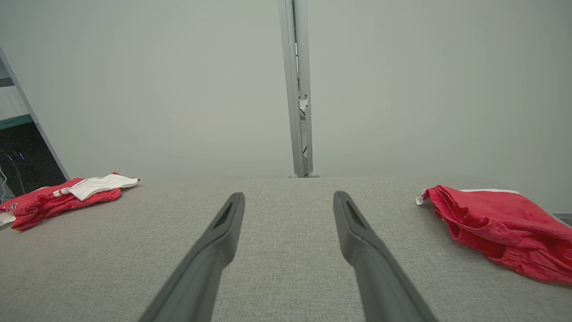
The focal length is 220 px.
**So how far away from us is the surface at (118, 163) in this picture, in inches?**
33.0 inches.

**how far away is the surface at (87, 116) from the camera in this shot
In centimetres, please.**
76.7 centimetres.

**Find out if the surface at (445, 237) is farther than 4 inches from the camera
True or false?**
True.

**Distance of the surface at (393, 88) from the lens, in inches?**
24.5 inches.

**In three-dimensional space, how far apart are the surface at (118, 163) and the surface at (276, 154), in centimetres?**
61.9 centimetres.

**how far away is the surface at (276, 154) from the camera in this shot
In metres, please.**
0.749 metres.

